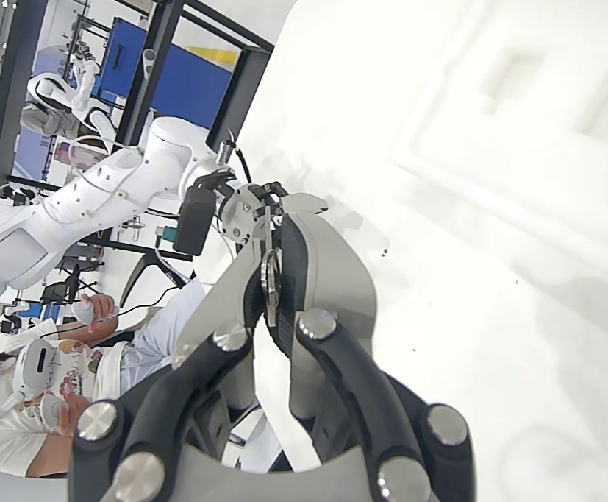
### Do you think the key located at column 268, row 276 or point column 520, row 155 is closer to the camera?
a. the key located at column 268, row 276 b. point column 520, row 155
a.

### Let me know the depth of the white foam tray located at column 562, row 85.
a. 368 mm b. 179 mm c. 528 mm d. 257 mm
d.

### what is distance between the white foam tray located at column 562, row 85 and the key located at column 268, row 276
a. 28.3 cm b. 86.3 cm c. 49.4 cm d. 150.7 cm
a.

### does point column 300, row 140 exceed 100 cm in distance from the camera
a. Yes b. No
b.

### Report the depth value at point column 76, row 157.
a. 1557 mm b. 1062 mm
b.

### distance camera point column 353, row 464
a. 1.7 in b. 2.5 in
b.

